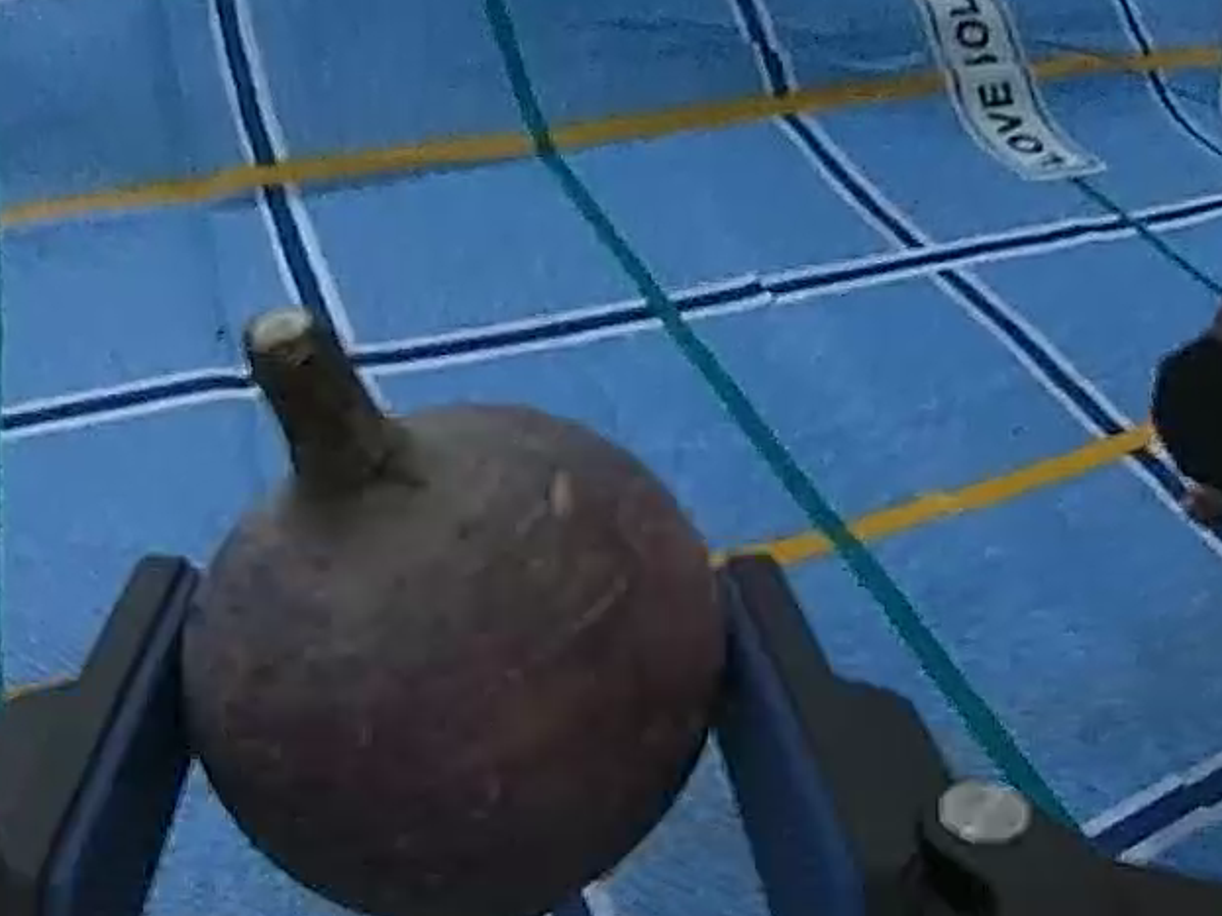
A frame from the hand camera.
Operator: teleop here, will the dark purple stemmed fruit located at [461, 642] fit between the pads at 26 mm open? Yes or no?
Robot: No
